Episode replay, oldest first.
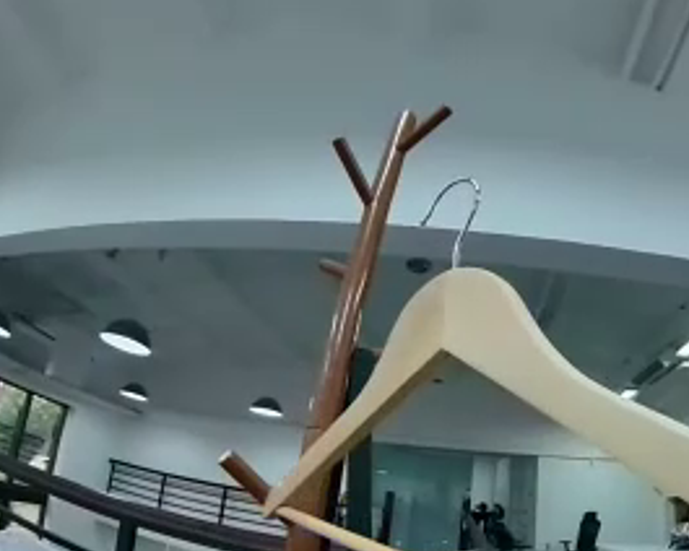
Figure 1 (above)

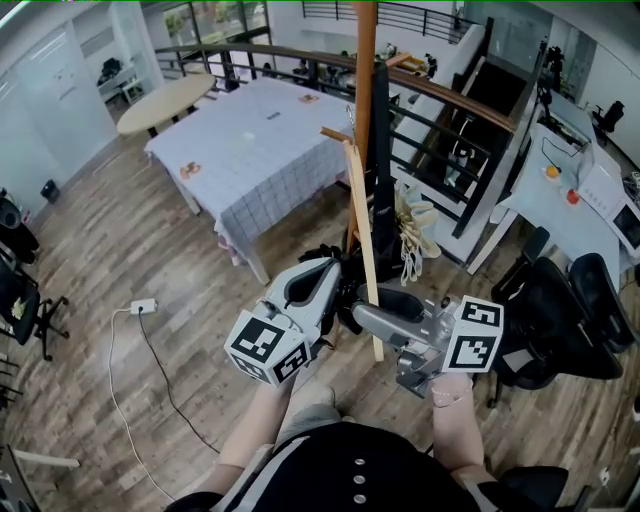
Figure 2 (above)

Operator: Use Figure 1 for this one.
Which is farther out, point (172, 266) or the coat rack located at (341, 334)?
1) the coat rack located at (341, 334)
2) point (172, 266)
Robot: 2
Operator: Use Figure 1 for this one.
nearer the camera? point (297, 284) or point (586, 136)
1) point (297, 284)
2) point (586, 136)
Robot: 2
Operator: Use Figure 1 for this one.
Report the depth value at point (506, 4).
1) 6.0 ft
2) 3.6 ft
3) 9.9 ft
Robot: 1
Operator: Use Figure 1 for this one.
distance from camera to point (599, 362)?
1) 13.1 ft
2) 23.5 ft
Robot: 1
